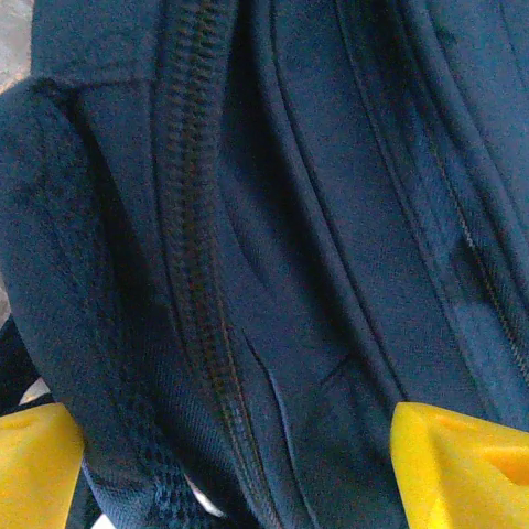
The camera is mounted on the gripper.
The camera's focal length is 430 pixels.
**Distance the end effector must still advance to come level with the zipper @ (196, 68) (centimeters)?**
2.8 cm

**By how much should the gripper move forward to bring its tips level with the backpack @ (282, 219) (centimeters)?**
6.9 cm

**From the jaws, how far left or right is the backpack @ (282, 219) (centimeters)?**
Right 1.7 cm

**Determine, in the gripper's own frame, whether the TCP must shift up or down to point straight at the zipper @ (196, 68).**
Up

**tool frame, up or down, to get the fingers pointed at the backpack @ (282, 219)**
Up

